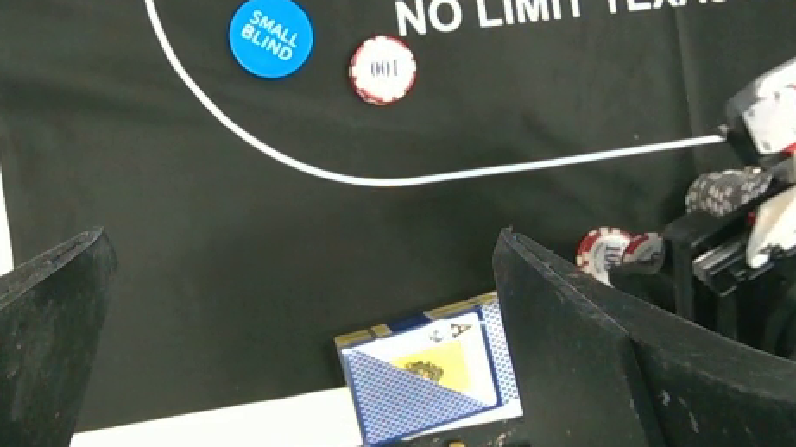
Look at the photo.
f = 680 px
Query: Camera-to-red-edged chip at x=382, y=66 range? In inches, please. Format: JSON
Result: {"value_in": 16.3}
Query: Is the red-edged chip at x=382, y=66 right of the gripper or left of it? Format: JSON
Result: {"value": "right"}
